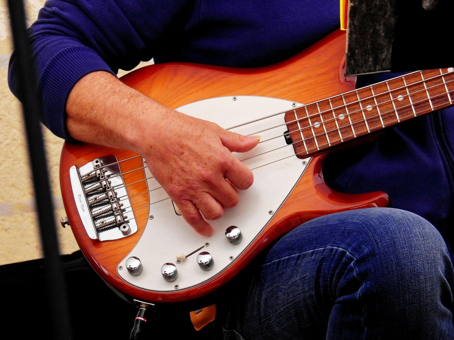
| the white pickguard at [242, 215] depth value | 76.0cm |
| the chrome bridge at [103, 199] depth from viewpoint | 75.8cm |
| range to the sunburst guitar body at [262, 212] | 76.1cm |
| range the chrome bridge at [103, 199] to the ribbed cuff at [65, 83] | 15.5cm |
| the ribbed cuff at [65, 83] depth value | 75.6cm |
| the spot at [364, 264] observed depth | 66.8cm |
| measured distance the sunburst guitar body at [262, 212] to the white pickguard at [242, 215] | 2.5cm |
